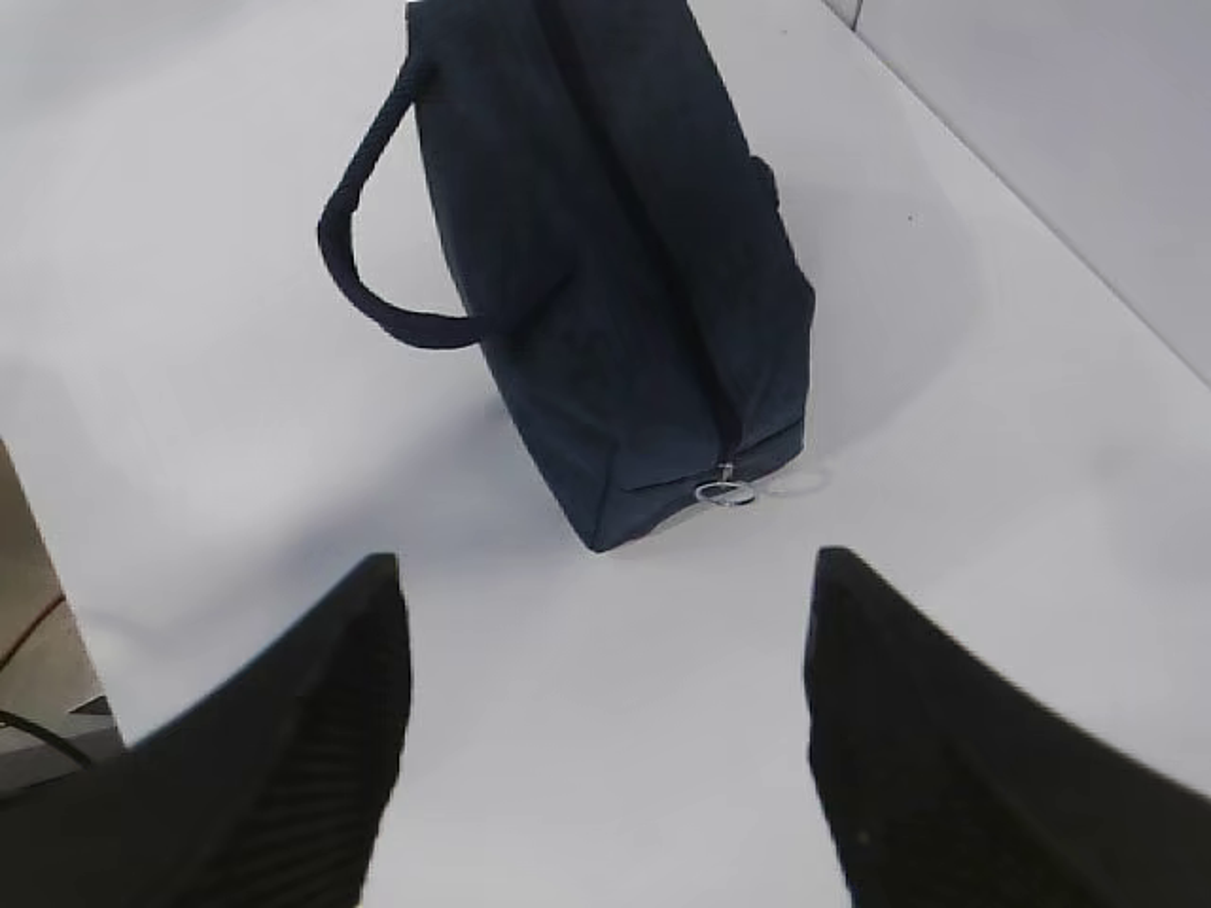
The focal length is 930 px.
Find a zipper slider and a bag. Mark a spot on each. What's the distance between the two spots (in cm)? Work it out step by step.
Zipper slider: at (712, 492), depth ≈ 46.3 cm
Bag: at (636, 294), depth ≈ 35.3 cm
Difference in the image plane ≈ 9.4 cm
Depth difference = 46.3 - 35.3 = 11.0 cm
Distance = √(difference in the image plane² + depth difference²) = √(9.4² + 11.0²) = 14.5 cm
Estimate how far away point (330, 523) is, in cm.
48.6
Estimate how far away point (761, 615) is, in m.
0.48
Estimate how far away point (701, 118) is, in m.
0.36
